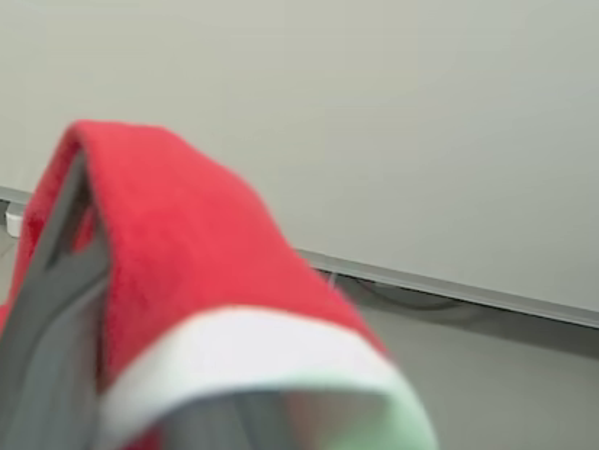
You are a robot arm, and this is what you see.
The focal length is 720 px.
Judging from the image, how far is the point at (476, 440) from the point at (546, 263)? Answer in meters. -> 0.180 meters
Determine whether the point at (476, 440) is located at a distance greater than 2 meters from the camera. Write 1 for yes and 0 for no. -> 0
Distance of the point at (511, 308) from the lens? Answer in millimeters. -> 800 millimeters
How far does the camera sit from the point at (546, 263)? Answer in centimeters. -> 76.1 centimeters
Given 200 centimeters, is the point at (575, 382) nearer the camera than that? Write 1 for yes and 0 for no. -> 1
